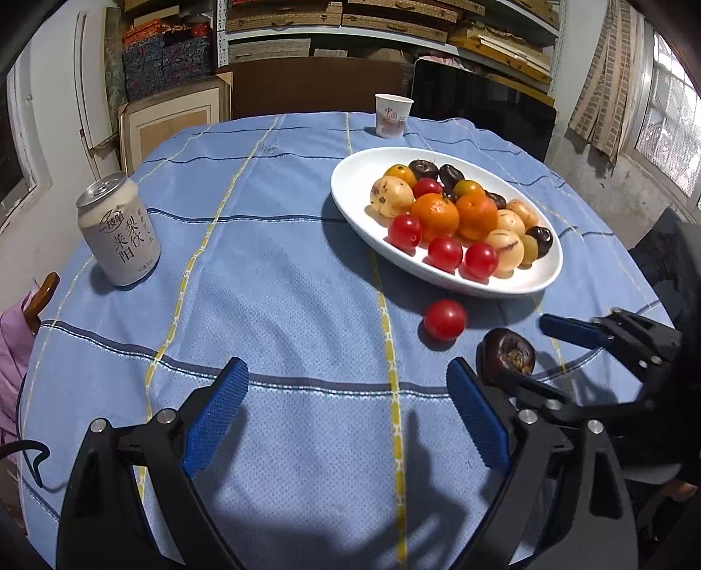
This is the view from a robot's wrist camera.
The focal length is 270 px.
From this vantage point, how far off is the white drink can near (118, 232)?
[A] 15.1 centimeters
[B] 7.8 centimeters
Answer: [A]
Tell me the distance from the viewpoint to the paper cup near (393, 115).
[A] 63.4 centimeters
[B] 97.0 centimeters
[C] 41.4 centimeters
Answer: [C]
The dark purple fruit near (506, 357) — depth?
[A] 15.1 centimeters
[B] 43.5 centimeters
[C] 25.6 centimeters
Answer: [A]
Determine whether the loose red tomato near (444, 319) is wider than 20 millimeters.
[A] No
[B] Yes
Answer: [B]
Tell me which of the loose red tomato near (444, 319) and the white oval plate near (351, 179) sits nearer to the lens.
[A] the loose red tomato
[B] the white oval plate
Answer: [A]
